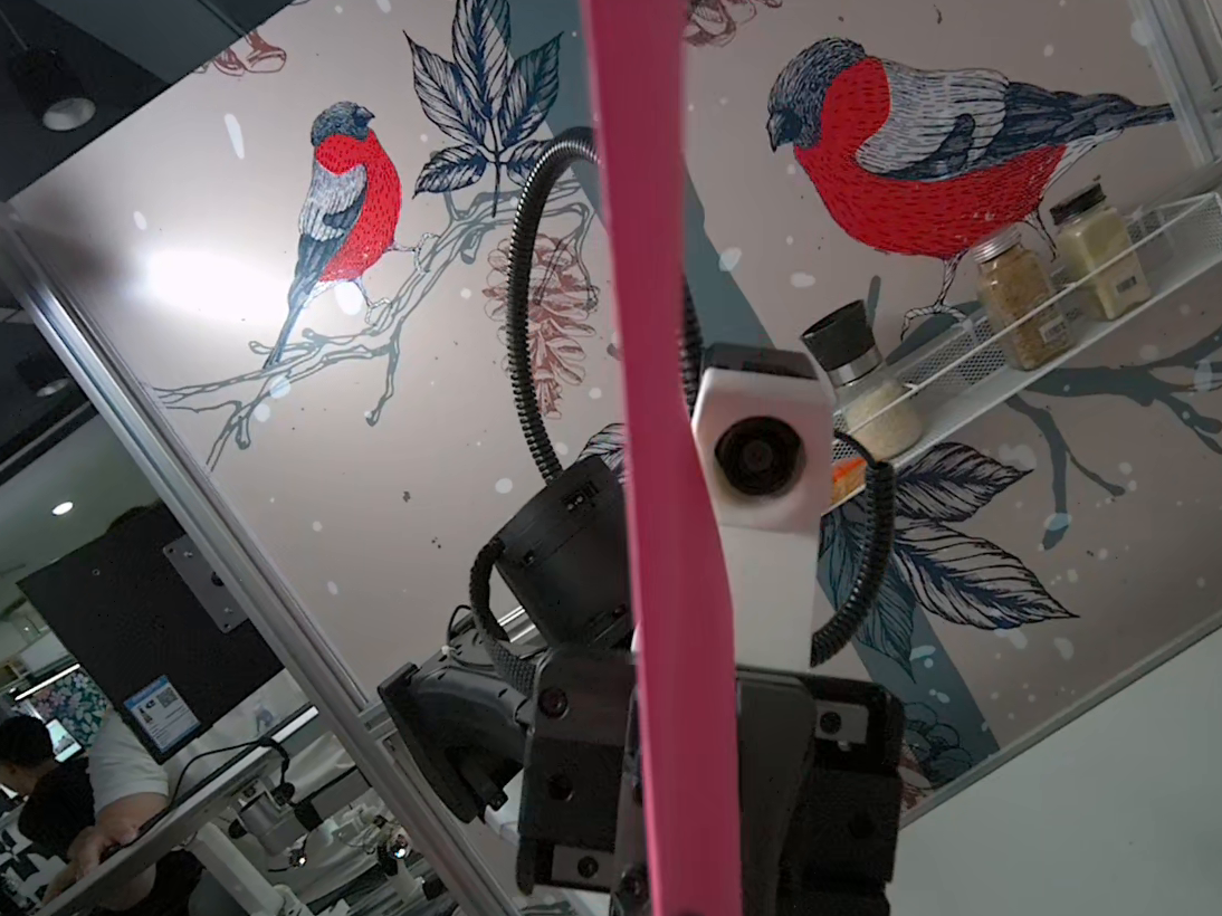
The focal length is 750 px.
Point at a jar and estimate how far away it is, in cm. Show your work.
Location: (1094, 239)
Opposite edges: (1069, 199), (1131, 307)
Size in pixels = √((1131 − 1069)² + (307 − 199)²) = 125 px
Actual size ≈ 10.5 cm
Depth = focal length × actual size ÷ size in pixels = 750 × 10.5 ÷ 125 = 63.0 cm
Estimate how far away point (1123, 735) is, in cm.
70.3
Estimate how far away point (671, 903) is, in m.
0.080
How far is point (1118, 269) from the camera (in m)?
0.654
